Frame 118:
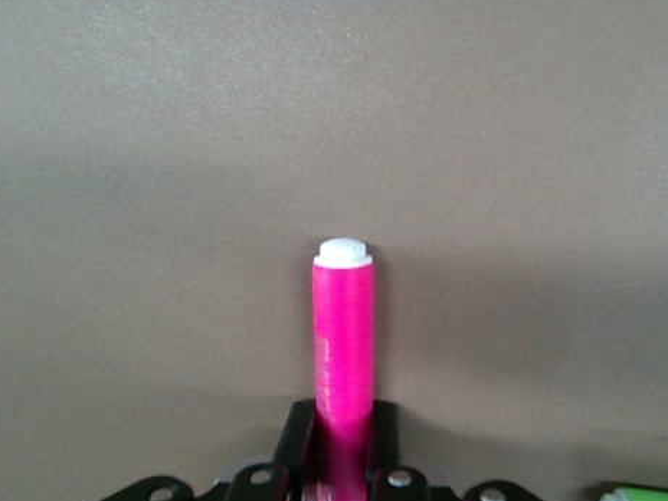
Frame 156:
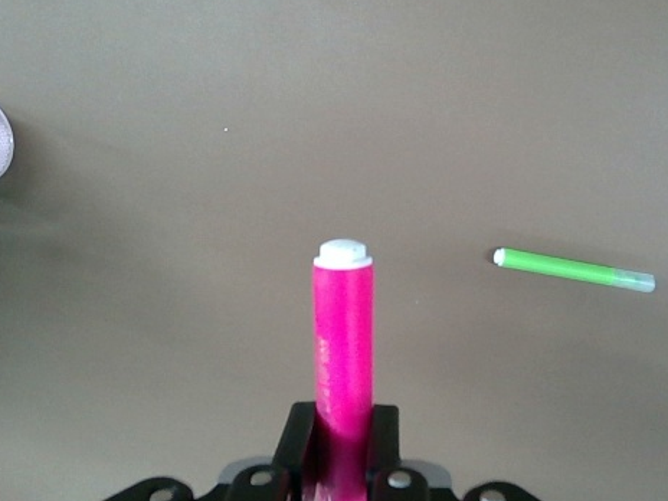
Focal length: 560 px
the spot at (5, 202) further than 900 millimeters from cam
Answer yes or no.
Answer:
no
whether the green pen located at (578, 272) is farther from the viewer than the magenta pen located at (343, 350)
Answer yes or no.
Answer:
yes
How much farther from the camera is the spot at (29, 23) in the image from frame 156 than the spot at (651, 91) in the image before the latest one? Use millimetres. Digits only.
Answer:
334
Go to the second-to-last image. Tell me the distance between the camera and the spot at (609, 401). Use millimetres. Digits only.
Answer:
148
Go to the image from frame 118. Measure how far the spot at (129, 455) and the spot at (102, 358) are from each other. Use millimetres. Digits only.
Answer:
31
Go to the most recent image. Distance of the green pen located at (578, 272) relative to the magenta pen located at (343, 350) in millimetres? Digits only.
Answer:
361
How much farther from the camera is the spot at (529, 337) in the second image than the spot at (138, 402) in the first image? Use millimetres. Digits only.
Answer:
303
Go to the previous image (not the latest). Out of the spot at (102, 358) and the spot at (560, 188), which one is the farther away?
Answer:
spot at (102, 358)
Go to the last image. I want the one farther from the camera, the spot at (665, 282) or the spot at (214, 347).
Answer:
spot at (214, 347)
